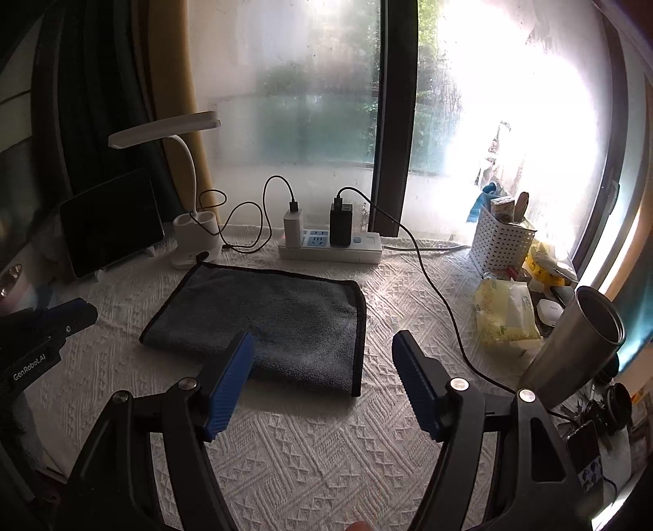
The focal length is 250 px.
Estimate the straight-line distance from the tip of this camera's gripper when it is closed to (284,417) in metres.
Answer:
0.158

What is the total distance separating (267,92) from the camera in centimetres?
46.8

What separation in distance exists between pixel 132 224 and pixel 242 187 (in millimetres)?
305

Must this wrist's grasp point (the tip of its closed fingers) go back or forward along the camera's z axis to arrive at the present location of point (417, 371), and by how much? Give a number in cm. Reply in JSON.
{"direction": "back", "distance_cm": 4.5}

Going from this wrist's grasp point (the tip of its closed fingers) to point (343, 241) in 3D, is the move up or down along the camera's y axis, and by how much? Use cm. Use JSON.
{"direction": "up", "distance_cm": 8.4}

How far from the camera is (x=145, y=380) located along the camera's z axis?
0.237 m

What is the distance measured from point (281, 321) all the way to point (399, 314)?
0.166 metres

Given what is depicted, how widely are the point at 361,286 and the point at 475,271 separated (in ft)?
0.771

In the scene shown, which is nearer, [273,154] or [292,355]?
[292,355]

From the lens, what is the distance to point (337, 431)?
8.46 inches

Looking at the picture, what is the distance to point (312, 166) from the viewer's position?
1.904ft

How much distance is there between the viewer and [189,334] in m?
0.283

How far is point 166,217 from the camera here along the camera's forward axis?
0.508 metres

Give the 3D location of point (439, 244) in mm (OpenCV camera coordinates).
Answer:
(245, -52, 493)

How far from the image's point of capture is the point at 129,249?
0.426 metres

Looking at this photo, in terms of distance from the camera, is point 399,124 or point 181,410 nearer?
point 181,410

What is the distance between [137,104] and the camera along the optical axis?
316 mm

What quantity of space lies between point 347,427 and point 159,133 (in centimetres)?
39.3

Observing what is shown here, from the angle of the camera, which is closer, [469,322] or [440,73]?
[469,322]

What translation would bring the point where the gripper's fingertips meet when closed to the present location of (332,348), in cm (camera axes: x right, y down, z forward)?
(0.9, 5.9, 16.3)

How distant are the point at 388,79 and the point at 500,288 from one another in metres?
0.446

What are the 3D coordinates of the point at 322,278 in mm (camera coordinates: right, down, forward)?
(-3, 15, 404)

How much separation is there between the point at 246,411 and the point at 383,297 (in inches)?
9.92

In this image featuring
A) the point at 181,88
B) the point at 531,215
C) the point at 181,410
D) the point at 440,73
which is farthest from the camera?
the point at 531,215

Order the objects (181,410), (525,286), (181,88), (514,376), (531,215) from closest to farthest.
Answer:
(181,410)
(514,376)
(525,286)
(181,88)
(531,215)

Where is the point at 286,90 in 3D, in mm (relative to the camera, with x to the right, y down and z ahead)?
(-85, -405, 464)

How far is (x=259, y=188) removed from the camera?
0.620 m
